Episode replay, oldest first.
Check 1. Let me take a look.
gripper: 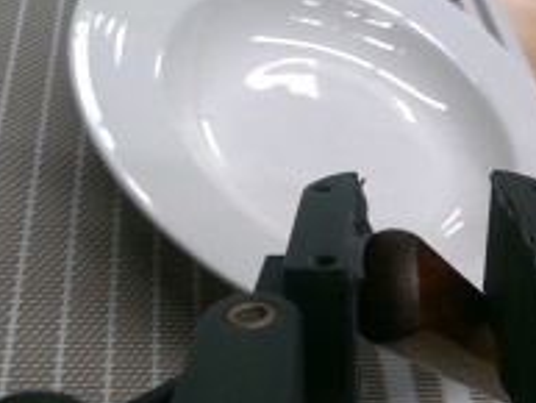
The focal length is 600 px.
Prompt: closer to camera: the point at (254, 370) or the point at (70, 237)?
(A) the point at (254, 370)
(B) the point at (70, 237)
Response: A

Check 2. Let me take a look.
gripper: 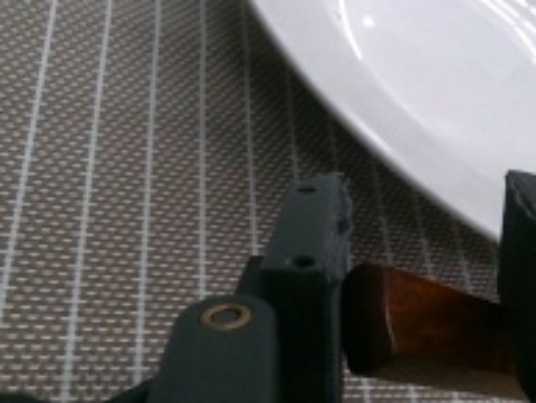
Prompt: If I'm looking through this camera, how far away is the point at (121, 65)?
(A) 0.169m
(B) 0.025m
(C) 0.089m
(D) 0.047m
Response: A

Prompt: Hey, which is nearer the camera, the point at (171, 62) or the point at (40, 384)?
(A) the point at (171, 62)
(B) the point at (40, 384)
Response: B

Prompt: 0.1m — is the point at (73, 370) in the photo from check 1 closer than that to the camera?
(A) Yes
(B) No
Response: B

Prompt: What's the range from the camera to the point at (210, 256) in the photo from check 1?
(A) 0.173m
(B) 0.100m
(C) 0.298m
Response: A

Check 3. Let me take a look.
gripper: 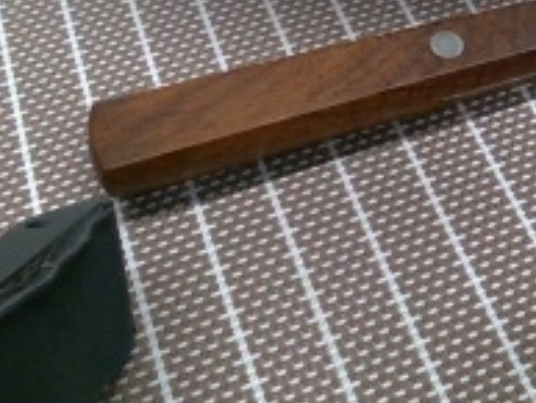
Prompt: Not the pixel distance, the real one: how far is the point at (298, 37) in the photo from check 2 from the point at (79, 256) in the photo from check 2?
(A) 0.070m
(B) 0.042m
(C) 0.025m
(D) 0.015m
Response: A

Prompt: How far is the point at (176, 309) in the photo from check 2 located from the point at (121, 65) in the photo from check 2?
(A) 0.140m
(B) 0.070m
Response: B

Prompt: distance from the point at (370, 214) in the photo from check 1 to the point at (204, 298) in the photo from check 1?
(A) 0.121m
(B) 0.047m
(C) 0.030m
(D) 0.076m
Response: D

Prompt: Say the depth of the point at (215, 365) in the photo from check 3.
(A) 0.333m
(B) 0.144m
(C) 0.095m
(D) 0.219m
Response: C

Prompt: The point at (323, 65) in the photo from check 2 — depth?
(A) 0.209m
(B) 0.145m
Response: B

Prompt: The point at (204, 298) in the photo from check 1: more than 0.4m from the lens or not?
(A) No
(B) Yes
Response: A

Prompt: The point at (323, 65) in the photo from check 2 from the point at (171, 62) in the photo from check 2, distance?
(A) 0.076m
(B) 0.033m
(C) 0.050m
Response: C

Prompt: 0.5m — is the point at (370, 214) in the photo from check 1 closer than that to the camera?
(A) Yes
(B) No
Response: A

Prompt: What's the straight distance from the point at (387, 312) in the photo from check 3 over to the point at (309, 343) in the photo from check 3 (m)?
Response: 0.013m

